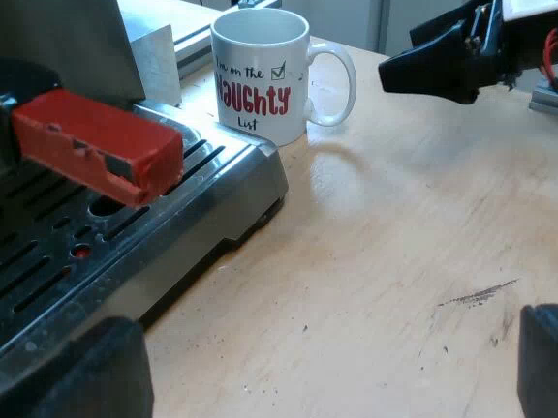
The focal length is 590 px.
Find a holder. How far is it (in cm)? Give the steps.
Position in the image: (97, 143)
Edges: (12, 115), (180, 179)
Size in the image = sqrt((180 - 12)^2 + (179 - 115)^2) = 180 px
Real size: about 5.0 cm
Depth = focal length * real size / size in the image = 590 * 5.0 / 180 = 16.4 cm
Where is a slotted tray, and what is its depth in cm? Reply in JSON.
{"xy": [58, 259], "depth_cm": 32.2}
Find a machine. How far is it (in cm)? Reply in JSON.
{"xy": [208, 206], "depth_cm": 37.0}
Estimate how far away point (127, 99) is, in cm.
45.5
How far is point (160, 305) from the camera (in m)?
0.37
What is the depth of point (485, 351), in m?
0.35
